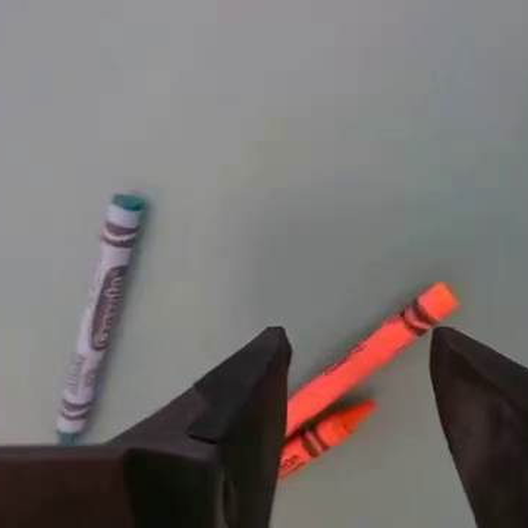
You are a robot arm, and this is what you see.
To be level with the orange-red crayon at (420,316), the gripper must still advance 2.1cm.
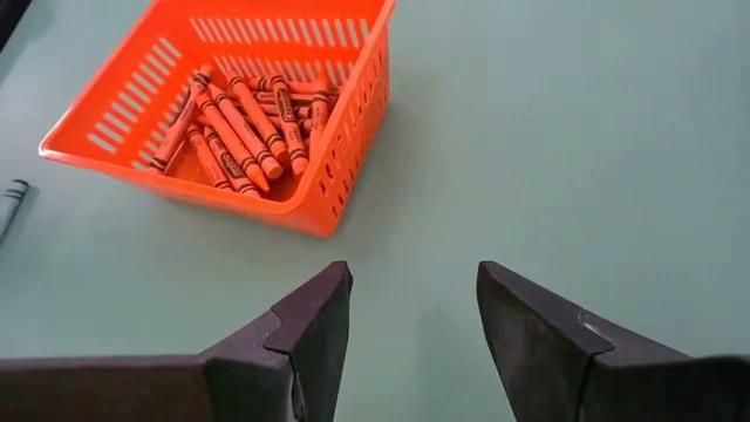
To be level with the blue-grey crayon at (14,189), the gripper must still advance 15.5cm.
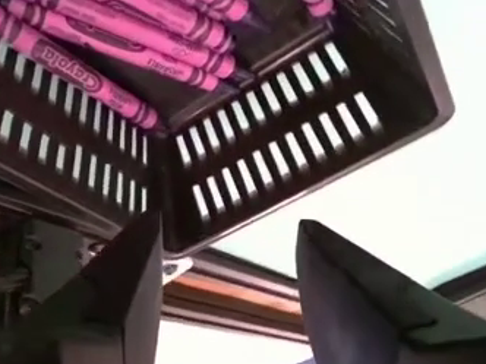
To be level with the pink crayon at (28,41), the gripper must still advance 4.8cm.
